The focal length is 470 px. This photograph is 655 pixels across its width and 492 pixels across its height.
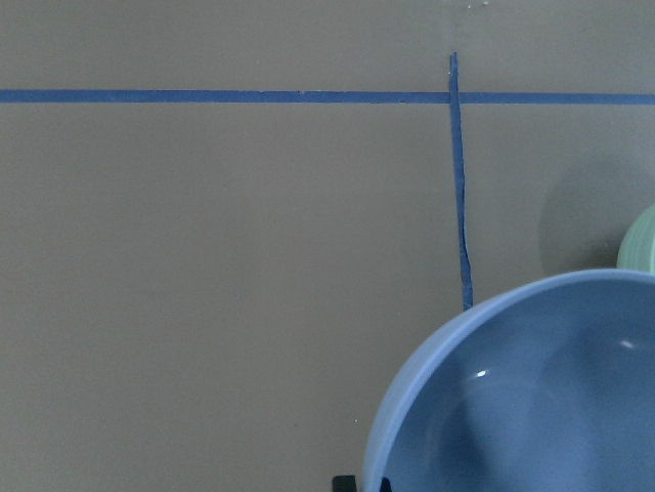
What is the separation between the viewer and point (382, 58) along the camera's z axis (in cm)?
40.2

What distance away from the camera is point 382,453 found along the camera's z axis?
15.9 centimetres

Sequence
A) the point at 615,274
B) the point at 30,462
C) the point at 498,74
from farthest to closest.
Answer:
1. the point at 498,74
2. the point at 30,462
3. the point at 615,274

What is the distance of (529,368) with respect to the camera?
0.19m

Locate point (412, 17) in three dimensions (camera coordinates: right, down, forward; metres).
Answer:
(0.074, -0.198, 0.410)

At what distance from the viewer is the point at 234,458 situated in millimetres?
363

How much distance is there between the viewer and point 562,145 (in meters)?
0.43

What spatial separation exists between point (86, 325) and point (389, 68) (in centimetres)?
31.7

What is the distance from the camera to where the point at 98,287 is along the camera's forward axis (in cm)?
35.6

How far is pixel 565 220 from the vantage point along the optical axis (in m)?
0.42

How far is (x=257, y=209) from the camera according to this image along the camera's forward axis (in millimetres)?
378

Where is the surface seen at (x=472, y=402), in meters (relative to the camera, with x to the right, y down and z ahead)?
(0.059, 0.063, 0.194)

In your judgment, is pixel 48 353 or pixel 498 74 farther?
pixel 498 74

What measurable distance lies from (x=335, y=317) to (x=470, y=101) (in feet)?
0.72

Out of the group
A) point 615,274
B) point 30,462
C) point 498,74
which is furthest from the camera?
point 498,74

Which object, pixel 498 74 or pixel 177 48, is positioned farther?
pixel 498 74

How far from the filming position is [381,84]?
40.1 cm

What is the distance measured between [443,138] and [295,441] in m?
0.28

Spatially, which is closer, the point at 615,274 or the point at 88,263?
the point at 615,274

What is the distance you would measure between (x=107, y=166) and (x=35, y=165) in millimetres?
51

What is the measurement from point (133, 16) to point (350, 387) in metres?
0.34

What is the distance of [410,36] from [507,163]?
0.14m

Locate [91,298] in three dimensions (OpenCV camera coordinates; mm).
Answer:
(-176, 38, 355)
